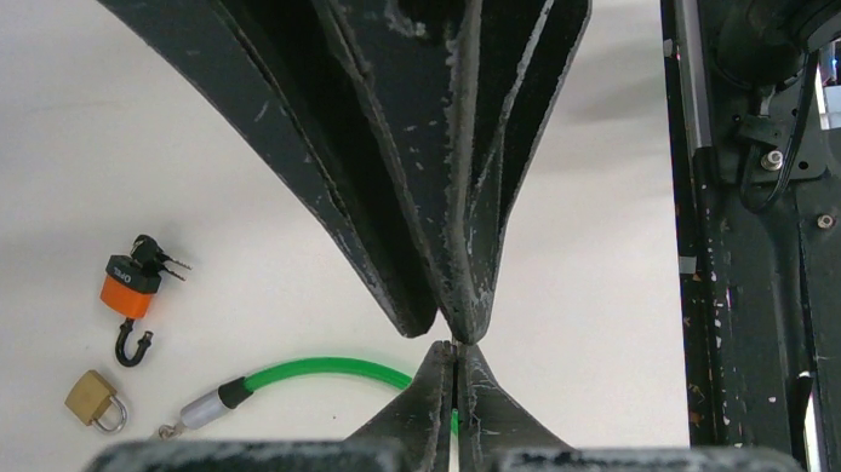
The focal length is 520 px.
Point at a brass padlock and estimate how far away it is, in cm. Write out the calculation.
Position in the image: (91, 399)
Edge pixels: (76, 383), (121, 428)
Size in pixels = sqrt((121 - 76)^2 + (428 - 383)^2) = 64 px
Real size ≈ 5.5 cm
Depth = focal length * real size / size in pixels = 520 * 5.5 / 64 = 44.7 cm
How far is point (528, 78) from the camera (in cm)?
9.9
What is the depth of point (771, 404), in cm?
35.0
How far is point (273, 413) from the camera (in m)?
0.42
